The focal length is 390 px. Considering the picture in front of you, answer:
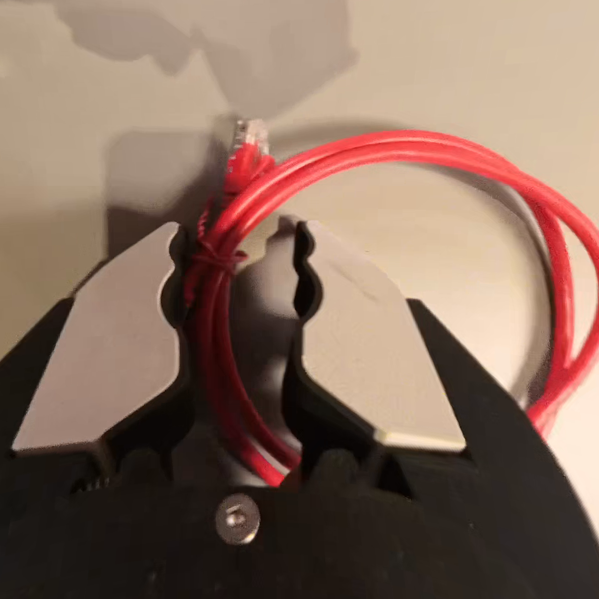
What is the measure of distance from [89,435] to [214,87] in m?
0.129

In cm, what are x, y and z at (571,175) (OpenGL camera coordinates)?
(10.5, 5.1, -16.4)

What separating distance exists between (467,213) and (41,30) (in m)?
0.180

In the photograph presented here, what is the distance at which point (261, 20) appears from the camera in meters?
0.138

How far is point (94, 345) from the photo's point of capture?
7.7cm

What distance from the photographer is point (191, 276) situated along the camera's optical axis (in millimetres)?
129

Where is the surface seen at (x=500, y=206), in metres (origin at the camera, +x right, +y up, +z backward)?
(0.077, 0.038, -0.161)

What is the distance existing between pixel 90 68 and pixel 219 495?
15.3cm

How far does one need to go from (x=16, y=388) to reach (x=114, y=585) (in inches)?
1.61

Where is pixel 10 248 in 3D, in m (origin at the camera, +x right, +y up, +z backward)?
(-0.110, 0.019, -0.130)

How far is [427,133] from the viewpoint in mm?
140

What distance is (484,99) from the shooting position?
0.511 feet

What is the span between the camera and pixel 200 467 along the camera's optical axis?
0.491 feet

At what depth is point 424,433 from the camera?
7.1cm

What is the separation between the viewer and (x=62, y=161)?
13.0 centimetres

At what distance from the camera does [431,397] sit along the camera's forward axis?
0.077m
